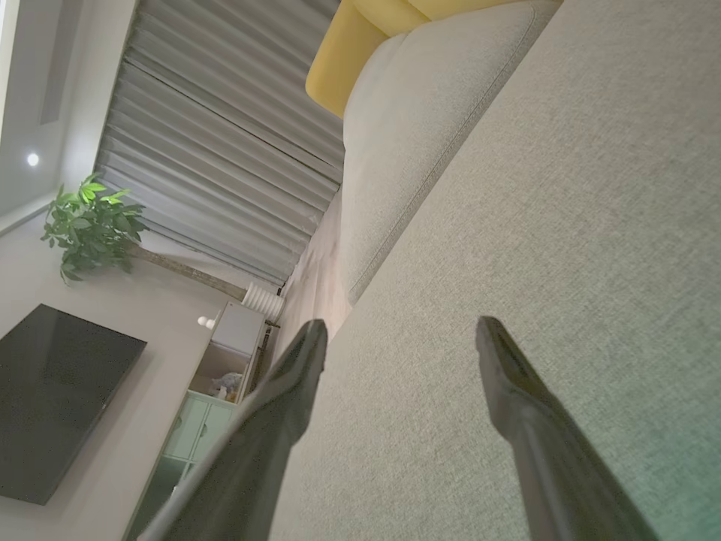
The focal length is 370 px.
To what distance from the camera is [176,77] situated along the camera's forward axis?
132.95 inches

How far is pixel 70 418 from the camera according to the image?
2.18 metres

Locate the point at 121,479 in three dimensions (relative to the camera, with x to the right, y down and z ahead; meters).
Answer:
(-1.373, 1.200, 2.121)

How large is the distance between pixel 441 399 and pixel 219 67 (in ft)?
12.49

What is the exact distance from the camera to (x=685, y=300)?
4.52 inches

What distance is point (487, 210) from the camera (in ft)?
0.82

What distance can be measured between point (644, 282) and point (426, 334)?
0.14 m

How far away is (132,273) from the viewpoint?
3415 millimetres

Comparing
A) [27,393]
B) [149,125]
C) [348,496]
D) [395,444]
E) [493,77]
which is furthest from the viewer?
[149,125]

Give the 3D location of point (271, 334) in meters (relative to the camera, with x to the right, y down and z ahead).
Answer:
(-0.820, 0.601, 3.490)

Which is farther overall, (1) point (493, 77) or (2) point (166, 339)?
(2) point (166, 339)

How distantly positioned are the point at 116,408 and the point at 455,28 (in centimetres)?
279.2

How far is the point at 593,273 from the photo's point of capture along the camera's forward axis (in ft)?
0.49

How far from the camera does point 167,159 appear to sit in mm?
3689

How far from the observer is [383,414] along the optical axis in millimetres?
249

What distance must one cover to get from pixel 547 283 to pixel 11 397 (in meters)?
2.90

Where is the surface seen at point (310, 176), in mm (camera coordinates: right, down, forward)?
(-478, -913, 3761)

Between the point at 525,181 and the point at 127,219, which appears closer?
the point at 525,181

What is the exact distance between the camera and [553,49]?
0.29 m

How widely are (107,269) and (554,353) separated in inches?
151.87

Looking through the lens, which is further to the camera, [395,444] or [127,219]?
[127,219]

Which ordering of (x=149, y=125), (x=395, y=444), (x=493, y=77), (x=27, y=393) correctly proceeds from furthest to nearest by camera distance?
(x=149, y=125) > (x=27, y=393) > (x=493, y=77) > (x=395, y=444)

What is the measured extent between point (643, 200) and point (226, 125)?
12.697 feet
